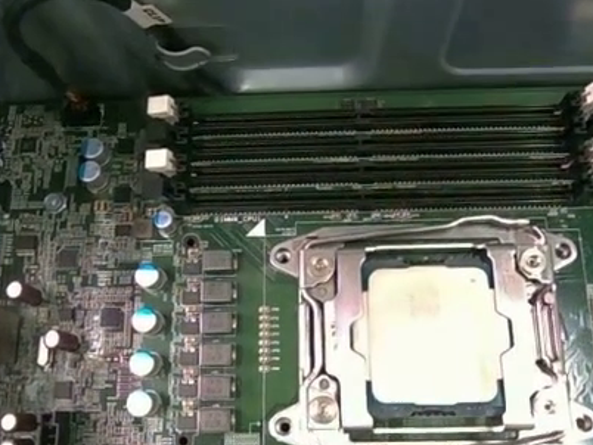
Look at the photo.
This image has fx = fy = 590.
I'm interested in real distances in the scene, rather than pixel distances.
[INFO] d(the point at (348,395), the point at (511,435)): 5.1 centimetres
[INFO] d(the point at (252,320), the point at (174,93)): 9.1 centimetres
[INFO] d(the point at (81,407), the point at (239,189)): 9.0 centimetres
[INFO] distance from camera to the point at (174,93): 22.1 centimetres
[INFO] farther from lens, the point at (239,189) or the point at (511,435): the point at (239,189)
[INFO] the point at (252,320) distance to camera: 19.2 centimetres
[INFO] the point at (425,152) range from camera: 20.7 centimetres
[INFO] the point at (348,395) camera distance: 17.7 centimetres
